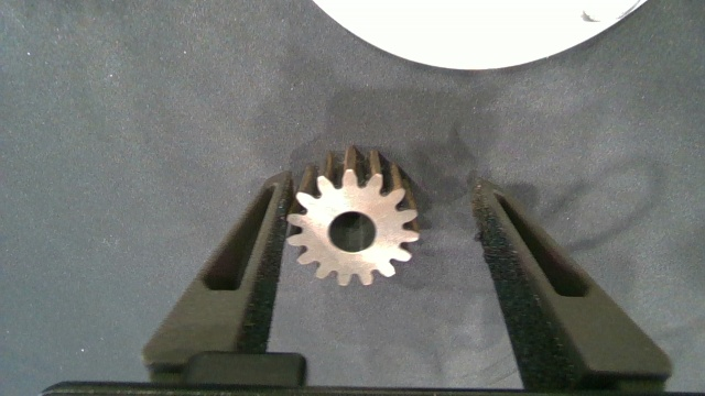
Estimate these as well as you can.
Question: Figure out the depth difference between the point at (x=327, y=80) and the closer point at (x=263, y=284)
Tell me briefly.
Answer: I'd say 3.1 cm.

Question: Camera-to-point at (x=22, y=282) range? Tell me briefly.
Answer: Approximately 15.3 cm.

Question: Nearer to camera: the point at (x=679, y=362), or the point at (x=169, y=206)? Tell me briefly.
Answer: The point at (x=169, y=206) is in front.

